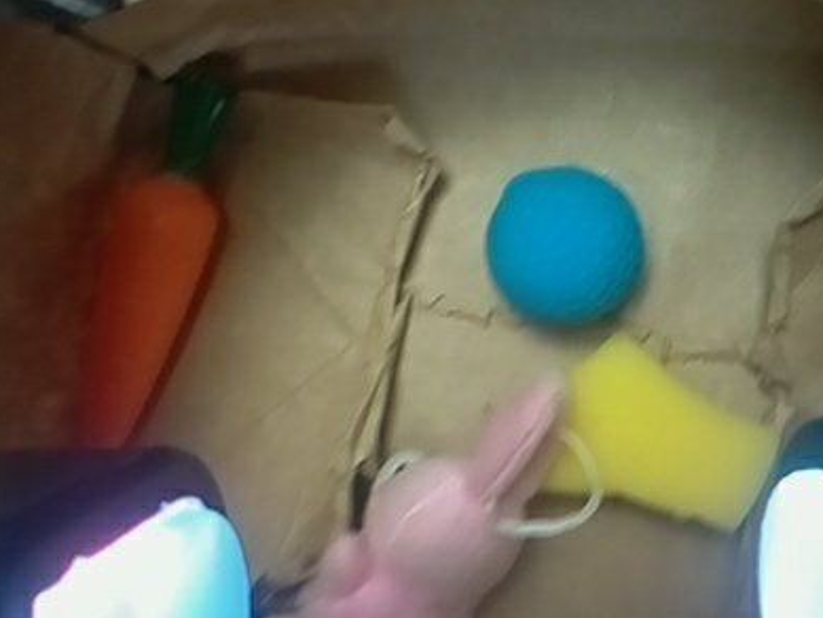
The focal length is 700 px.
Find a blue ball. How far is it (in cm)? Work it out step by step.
Pixel: (565, 233)
Edge pixels: (487, 246), (644, 246)
Size in the image = 644 − 487 = 157 px
Actual size ≈ 4.0 cm
Distance = focal length × actual size ÷ size in the image = 700 × 4.0 ÷ 157 = 17.8 cm
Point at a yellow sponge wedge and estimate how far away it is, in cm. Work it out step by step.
Pixel: (673, 456)
Edge pixels: (626, 498), (692, 391)
Size in the image = √((692 − 626)² + (498 − 391)²) = 126 px
Actual size ≈ 3.0 cm
Distance = focal length × actual size ÷ size in the image = 700 × 3.0 ÷ 126 = 16.7 cm
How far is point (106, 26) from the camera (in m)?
0.182
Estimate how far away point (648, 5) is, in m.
0.196
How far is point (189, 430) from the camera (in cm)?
21.7
